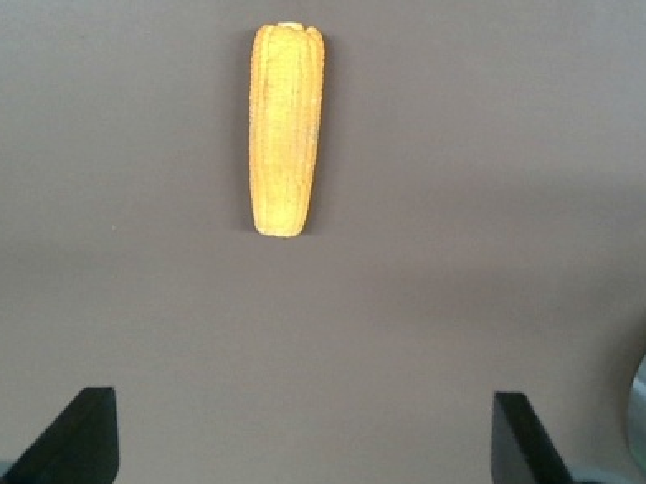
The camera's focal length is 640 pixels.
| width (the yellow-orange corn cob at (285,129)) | 5.0 cm |
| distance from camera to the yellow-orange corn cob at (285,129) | 44.6 cm |
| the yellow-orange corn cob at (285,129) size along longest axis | 15.5 cm |
